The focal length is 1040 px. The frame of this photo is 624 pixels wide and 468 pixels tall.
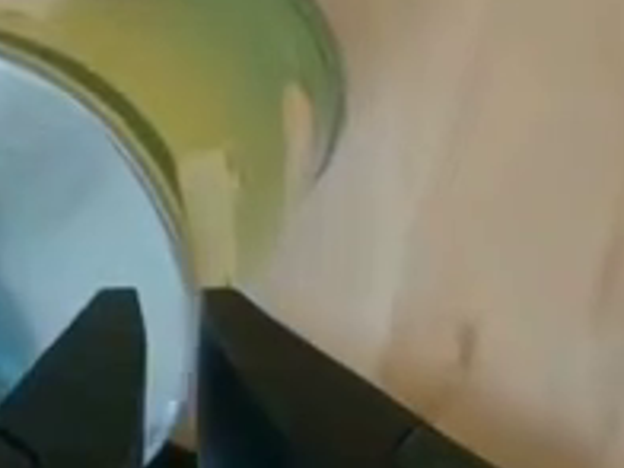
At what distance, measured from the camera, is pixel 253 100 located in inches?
6.43

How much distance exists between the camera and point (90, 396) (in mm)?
74

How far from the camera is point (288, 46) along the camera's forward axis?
0.188m

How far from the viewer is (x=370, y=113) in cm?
20.9

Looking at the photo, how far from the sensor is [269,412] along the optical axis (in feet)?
0.264

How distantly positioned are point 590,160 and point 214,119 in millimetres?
84

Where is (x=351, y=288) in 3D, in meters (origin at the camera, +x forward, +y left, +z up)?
(0.226, -0.007, -0.011)

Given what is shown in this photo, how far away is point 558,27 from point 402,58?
0.028 metres

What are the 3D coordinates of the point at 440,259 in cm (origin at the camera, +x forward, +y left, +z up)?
(21.8, -2.4, -0.5)

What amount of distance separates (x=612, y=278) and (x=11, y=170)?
0.407 feet

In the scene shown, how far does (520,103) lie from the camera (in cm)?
20.2

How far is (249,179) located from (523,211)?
7.3 cm

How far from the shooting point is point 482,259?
0.709 ft

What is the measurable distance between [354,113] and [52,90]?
0.095 m

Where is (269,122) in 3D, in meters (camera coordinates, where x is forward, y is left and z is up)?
(0.167, 0.007, 0.018)

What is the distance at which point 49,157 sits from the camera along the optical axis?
0.130 metres

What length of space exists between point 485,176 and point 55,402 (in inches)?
5.79

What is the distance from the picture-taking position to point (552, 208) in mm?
209
